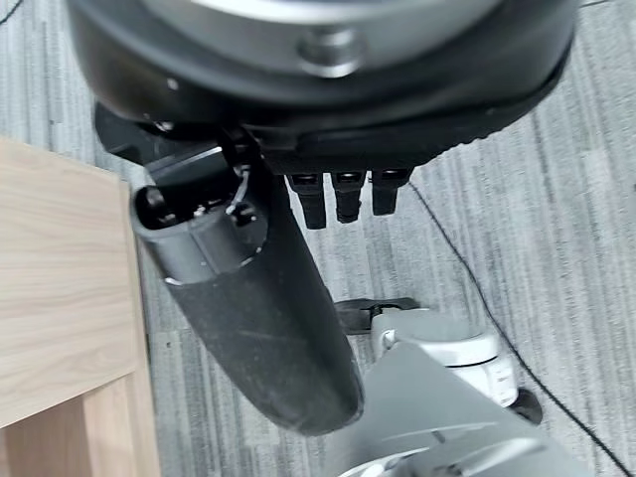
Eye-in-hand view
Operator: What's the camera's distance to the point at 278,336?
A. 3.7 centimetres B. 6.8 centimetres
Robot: B. 6.8 centimetres
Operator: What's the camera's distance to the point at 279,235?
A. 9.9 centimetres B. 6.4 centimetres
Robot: B. 6.4 centimetres
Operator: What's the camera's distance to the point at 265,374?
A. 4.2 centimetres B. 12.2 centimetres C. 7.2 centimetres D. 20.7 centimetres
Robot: C. 7.2 centimetres
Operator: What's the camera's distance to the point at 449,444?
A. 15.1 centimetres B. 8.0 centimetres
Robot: A. 15.1 centimetres
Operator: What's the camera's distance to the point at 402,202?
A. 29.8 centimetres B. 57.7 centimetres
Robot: B. 57.7 centimetres
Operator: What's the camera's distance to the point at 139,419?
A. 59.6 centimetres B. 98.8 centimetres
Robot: A. 59.6 centimetres
